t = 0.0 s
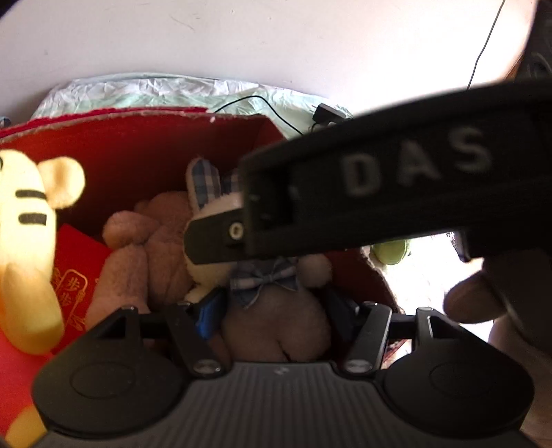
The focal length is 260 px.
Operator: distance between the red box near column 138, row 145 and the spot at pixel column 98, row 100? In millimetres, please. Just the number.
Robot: 305
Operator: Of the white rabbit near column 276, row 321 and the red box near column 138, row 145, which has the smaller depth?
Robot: white rabbit
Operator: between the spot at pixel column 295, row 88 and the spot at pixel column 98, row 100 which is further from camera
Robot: spot at pixel column 295, row 88
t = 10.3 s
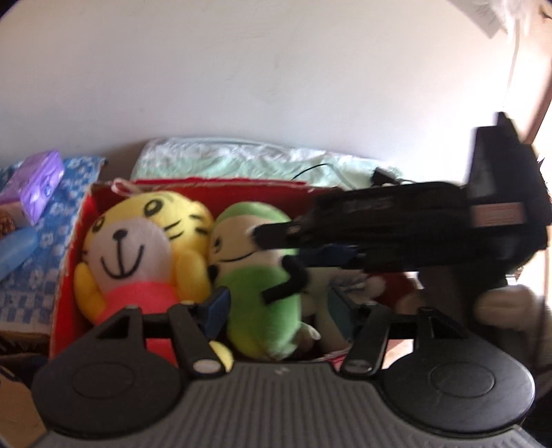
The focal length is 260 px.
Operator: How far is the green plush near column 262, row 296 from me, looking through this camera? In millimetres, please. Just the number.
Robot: 165
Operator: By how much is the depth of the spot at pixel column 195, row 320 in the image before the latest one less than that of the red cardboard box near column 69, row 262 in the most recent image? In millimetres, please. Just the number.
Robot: 42
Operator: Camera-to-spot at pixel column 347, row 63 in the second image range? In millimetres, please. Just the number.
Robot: 535
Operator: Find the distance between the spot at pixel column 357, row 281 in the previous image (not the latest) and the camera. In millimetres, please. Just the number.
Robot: 140
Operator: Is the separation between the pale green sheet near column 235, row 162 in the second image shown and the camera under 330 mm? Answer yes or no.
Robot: No
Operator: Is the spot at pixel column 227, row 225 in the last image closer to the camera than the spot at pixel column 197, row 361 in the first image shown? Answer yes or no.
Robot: No
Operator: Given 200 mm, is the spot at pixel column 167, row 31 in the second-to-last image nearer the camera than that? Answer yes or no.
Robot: No
